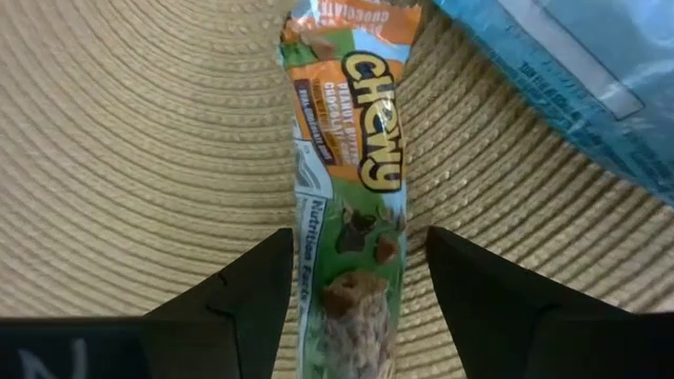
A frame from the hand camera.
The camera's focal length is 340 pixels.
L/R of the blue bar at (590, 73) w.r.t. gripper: right
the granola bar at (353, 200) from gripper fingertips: 1.2 in
